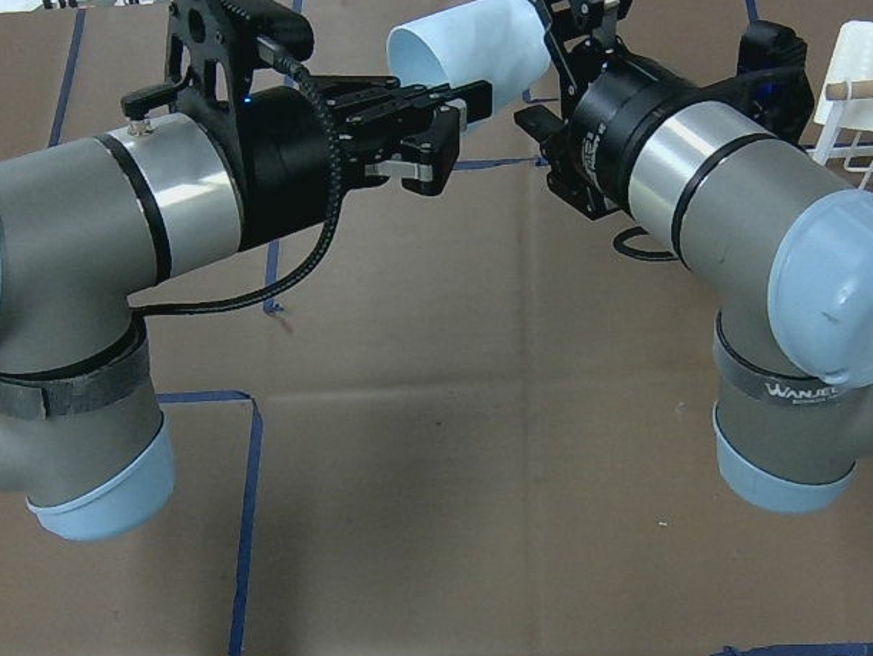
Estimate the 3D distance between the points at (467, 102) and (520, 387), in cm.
34.4
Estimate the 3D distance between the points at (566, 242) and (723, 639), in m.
0.389
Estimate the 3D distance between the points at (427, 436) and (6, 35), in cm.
68.6
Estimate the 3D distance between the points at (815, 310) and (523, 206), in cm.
57.4
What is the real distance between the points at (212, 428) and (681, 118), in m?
0.549
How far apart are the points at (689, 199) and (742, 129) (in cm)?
4.4
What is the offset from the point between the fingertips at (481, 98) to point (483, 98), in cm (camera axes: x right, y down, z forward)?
0.1, 0.5, -1.7
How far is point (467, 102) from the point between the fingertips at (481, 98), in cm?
2.7
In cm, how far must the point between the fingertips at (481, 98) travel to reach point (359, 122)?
10.5
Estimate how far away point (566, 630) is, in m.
0.796
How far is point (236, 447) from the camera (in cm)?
87.4
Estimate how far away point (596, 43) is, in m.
0.543
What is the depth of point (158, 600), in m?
0.825
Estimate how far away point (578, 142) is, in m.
0.541
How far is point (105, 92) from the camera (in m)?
1.052
